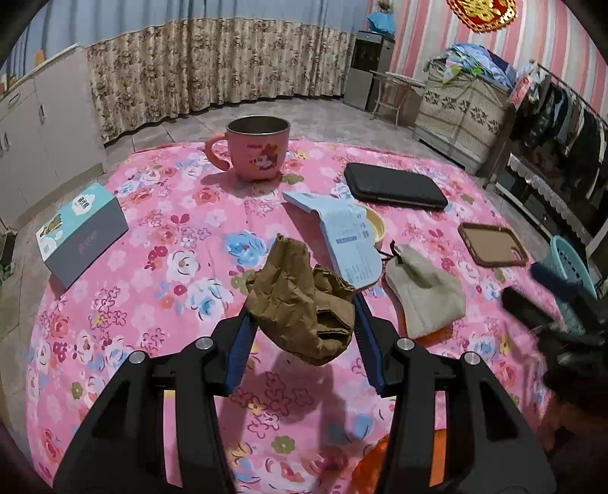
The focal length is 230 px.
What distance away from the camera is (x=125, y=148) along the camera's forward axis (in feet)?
4.304

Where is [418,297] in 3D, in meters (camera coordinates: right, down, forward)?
(0.096, 0.046, 0.178)

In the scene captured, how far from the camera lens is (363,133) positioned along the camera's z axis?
1783 mm

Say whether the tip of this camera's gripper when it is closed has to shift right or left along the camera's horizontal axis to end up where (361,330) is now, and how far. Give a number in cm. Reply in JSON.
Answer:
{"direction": "right", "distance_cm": 2.5}

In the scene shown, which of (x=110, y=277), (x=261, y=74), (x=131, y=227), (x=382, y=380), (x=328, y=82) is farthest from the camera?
(x=328, y=82)

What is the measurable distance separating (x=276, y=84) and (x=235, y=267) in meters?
2.564

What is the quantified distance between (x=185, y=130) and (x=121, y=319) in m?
1.828

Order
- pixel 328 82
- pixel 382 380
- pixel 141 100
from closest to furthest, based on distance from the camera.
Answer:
pixel 382 380 → pixel 141 100 → pixel 328 82

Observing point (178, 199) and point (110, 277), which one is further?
point (178, 199)

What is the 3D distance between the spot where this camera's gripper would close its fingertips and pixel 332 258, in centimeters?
7.3

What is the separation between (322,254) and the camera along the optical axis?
220 millimetres

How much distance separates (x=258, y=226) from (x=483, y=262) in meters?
0.276

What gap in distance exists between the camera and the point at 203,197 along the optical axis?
258 millimetres

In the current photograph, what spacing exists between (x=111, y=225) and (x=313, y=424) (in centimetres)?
25.8

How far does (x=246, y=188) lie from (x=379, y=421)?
0.897 feet

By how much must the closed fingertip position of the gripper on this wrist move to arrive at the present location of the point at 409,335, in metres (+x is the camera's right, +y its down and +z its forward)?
(0.081, 0.037, 0.027)

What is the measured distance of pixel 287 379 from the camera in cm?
14.0

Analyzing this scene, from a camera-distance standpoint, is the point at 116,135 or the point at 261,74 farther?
the point at 261,74

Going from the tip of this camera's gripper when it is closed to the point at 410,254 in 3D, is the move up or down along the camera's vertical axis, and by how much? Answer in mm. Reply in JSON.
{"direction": "up", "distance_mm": 24}

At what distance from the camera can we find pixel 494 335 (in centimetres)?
16.3

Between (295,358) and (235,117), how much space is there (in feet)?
6.698

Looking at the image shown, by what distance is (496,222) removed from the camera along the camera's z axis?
30.4 cm

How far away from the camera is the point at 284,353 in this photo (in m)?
0.153

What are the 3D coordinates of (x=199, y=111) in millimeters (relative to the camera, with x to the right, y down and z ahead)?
(-996, -1247, 1843)

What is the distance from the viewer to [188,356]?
0.214 feet

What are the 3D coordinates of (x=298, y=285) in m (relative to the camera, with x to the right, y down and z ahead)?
(-0.002, 0.017, 0.090)

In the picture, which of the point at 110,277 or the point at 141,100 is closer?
the point at 110,277
